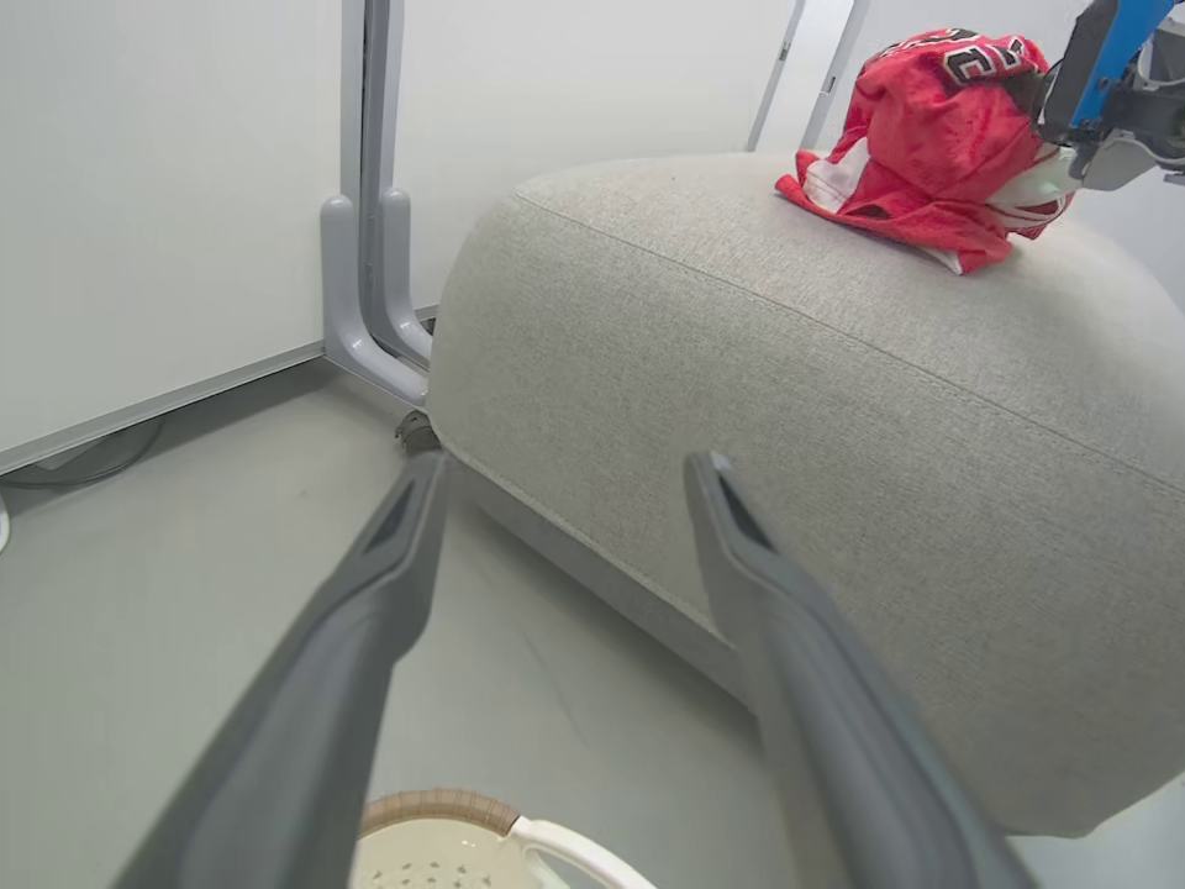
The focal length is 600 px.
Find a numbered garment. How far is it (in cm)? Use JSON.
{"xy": [943, 177], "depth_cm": 36.4}
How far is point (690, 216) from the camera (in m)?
0.395
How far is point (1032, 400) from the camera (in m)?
0.292
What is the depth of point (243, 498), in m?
0.575
